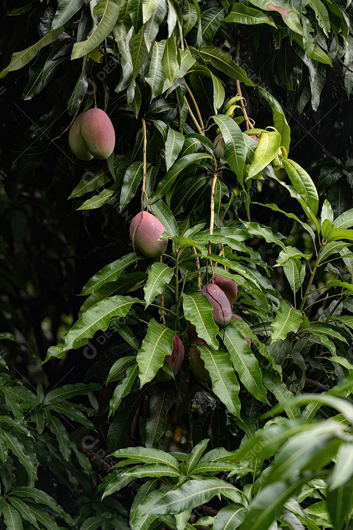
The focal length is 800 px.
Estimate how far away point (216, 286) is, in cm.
175.6
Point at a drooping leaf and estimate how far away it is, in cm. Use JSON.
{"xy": [153, 350], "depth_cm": 166.1}
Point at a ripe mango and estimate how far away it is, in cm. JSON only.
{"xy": [97, 133], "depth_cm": 184.3}
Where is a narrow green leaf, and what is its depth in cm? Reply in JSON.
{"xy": [245, 363], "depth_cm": 170.0}
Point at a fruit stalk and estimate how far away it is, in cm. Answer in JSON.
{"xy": [144, 168], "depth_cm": 188.2}
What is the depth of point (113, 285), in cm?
185.4
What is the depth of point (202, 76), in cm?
206.7
